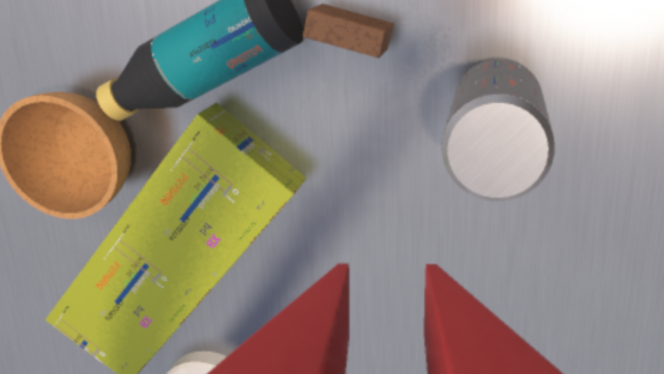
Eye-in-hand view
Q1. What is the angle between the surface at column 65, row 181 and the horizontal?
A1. 58 degrees

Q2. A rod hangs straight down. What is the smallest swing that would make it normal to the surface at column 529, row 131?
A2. 0 degrees

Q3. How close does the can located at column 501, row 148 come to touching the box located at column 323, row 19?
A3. 6 centimeters

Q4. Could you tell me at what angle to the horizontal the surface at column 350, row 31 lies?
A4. 0 degrees

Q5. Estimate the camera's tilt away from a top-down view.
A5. 25 degrees

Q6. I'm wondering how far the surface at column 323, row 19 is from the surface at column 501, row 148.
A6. 16 centimeters

